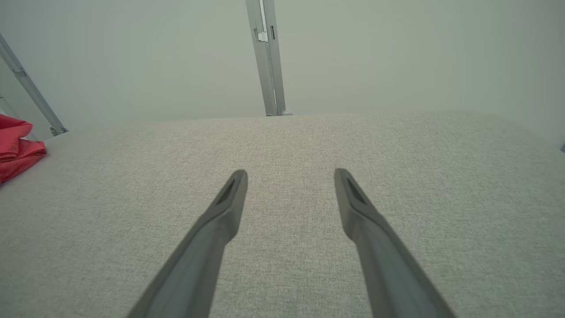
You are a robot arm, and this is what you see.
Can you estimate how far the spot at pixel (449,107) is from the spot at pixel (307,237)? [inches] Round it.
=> around 28 inches
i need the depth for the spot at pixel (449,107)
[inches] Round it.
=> around 26 inches
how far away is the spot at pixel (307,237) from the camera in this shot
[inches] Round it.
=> around 8 inches
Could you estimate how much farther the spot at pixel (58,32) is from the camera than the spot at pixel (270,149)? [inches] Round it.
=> around 14 inches
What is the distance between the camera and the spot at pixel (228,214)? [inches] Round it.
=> around 3 inches
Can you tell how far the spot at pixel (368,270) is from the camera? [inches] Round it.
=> around 3 inches
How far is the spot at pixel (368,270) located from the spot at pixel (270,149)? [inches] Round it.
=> around 10 inches
